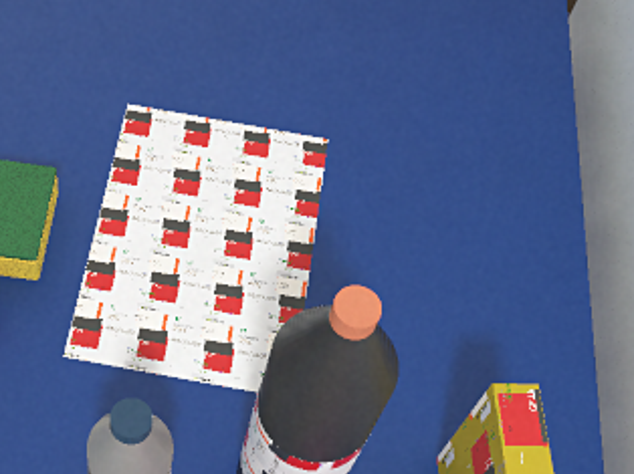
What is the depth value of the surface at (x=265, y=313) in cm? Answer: 101.5
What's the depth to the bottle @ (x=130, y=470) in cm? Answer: 75.8
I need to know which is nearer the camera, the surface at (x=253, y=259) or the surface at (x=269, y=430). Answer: surface at (x=269, y=430)
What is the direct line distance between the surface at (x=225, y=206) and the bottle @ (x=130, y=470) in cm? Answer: 37.3
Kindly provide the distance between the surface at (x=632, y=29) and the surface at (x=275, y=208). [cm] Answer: 42.8
